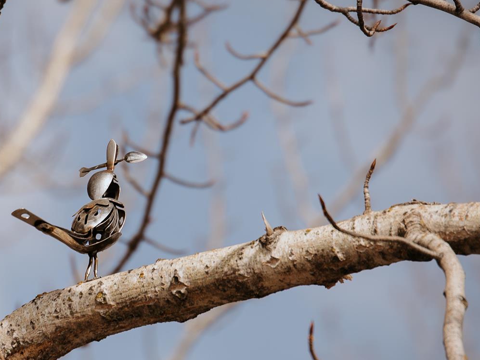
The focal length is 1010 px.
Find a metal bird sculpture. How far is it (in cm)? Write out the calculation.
Pixel: (93, 213)
Edge pixels: (68, 246), (132, 151)
Size in pixels = √((132 - 68)² + (246 - 151)²) = 115 px
Actual size ≈ 16.2 cm
Distance = focal length × actual size / size in pixels = 1010 × 16.2 / 115 = 142.3 cm
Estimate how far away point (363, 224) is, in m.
1.183
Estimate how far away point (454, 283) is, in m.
1.027
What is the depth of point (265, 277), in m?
1.213
